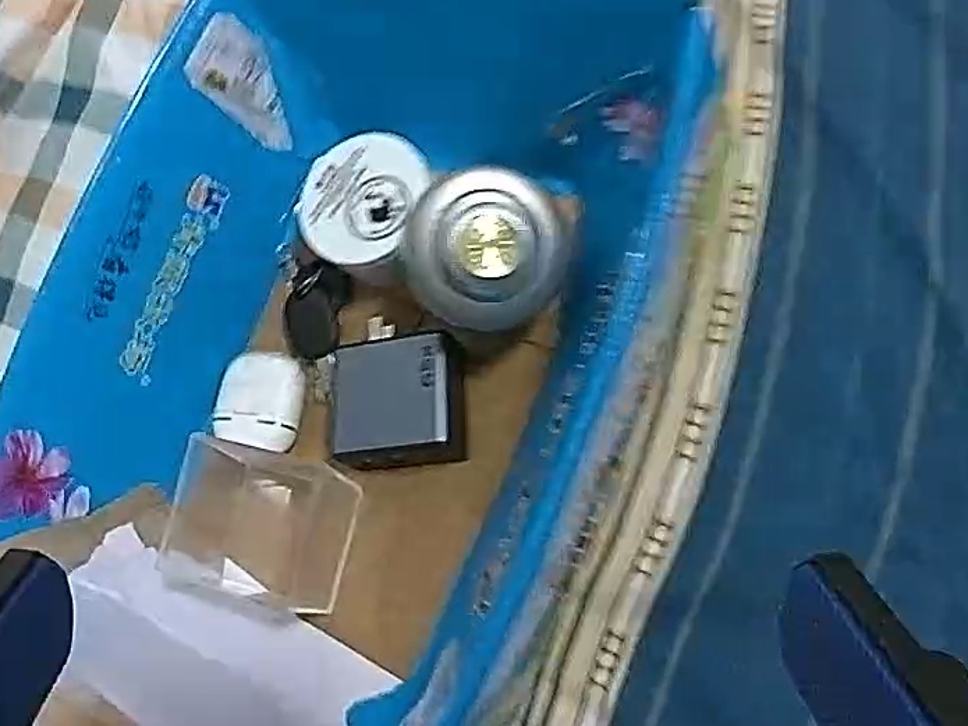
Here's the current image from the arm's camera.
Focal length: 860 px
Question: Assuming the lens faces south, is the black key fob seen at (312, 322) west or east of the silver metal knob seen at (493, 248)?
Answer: east

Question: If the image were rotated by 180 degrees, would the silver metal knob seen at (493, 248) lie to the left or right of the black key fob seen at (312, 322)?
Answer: left

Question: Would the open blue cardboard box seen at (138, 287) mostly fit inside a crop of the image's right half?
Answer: no

